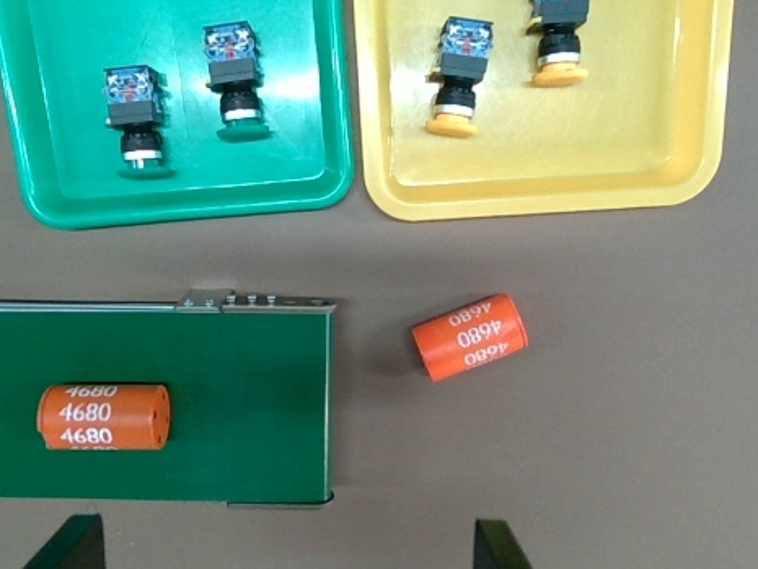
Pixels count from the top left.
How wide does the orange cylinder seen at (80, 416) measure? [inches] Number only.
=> 1.8
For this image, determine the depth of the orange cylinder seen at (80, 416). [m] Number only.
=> 0.441
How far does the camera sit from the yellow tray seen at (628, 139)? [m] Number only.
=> 0.485
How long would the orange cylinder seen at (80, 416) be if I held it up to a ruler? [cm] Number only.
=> 9.1
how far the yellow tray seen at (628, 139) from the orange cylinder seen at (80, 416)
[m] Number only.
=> 0.457
